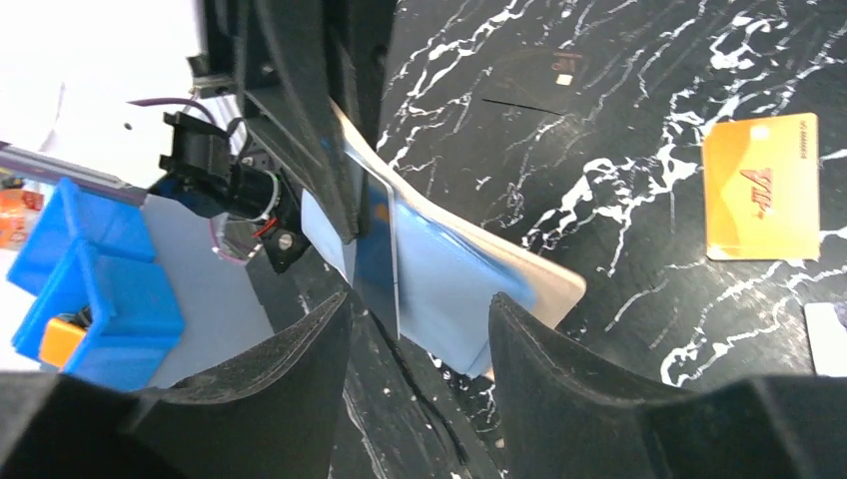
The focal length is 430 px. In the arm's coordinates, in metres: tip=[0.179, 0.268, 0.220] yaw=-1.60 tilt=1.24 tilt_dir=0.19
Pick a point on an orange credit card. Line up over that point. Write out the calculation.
Orange credit card: at (760, 152)
Where the gripper would land: (450, 307)
Gap right in the picture ~ 0.134 m
Gap up in the picture ~ 0.109 m
Picture right, in the arm's axes = (cos(yaw), sin(yaw)) = (cos(-1.60), sin(-1.60)) = (-0.029, -1.000)
Picture up, in the arm's axes = (-sin(yaw), cos(yaw)) = (1.000, -0.029)
Move = gap right * picture right + gap up * picture up = 0.134 * (-0.029, -1.000) + 0.109 * (1.000, -0.029) = (0.105, -0.137) m
New position = tip + move = (0.179, 0.268) + (0.105, -0.137) = (0.284, 0.131) m
Length of the move = sqrt(0.105**2 + (-0.137)**2) = 0.173 m
Lined up to begin with (within 0.02 m)? 0.173 >= 0.02, so no
